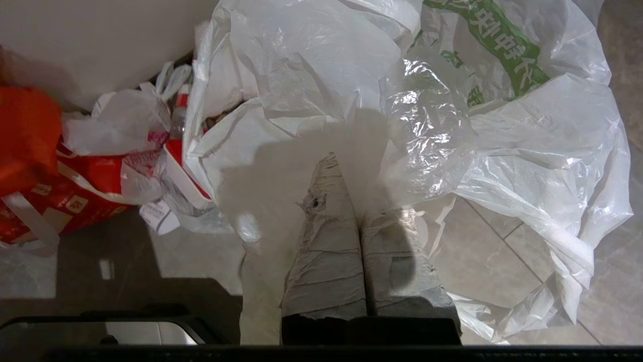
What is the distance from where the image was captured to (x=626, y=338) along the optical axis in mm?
597

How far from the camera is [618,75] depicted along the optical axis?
77.5 centimetres

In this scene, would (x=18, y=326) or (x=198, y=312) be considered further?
(x=198, y=312)

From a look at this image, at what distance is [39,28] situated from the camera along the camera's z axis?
564mm

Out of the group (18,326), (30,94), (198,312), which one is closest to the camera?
(18,326)

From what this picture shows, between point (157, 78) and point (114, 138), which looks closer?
point (114, 138)

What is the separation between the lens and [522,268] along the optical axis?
0.665 meters

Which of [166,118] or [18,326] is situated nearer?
[18,326]

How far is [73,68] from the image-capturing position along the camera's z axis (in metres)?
0.650

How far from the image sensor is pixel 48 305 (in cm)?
69.2

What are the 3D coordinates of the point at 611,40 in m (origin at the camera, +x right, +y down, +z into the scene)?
(0.720, -0.354, 0.803)

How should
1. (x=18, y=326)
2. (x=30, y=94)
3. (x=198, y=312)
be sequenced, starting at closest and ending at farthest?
(x=18, y=326) → (x=30, y=94) → (x=198, y=312)

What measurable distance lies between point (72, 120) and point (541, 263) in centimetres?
95.2

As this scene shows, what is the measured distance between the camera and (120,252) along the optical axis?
71.8cm

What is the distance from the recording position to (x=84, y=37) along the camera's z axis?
2.032 ft

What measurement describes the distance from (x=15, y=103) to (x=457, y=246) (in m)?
0.839

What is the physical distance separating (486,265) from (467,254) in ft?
0.139

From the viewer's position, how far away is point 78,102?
28.17 inches

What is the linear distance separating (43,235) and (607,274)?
1069mm

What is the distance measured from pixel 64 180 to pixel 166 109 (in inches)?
9.65

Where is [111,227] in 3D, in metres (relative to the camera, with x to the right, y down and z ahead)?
(-0.487, 0.104, 0.735)

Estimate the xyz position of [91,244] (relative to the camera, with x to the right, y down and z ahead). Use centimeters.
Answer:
(-52.7, 14.1, 72.6)

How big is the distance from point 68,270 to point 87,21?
0.525 meters
